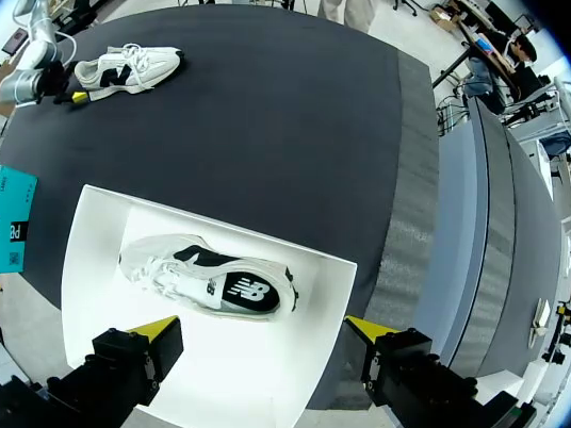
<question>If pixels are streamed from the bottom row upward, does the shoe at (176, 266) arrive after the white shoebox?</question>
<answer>yes</answer>
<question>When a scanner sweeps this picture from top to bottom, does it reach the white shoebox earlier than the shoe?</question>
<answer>no</answer>
